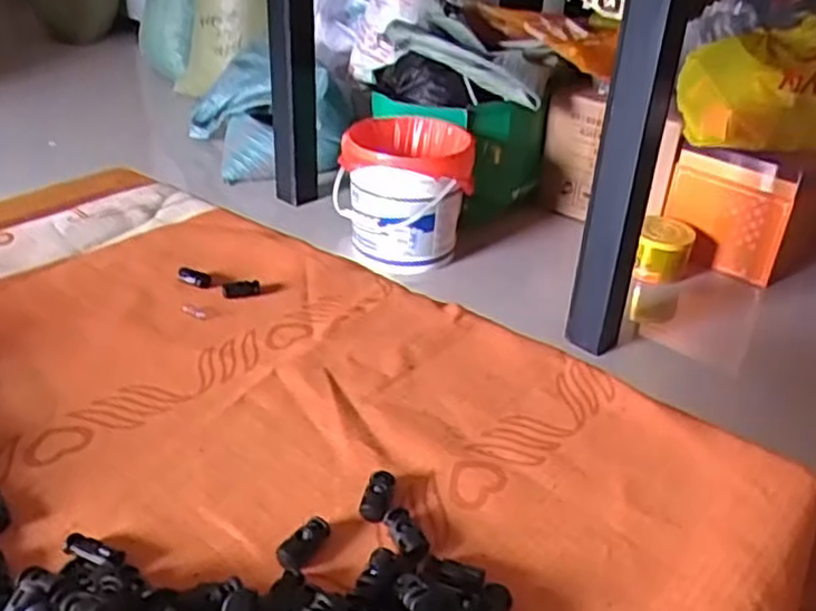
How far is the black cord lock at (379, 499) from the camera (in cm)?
39.2
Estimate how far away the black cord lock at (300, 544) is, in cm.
36.2
